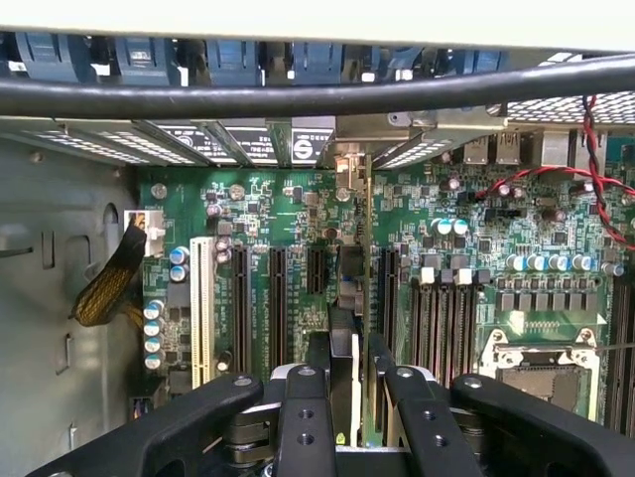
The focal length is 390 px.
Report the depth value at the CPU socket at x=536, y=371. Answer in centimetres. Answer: 23 centimetres
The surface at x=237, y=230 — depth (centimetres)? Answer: 22 centimetres
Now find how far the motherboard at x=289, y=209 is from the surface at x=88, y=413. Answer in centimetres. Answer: 14 centimetres
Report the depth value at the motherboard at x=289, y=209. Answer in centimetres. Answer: 22 centimetres
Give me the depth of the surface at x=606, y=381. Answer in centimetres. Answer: 24 centimetres
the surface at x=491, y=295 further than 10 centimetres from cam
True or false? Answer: true
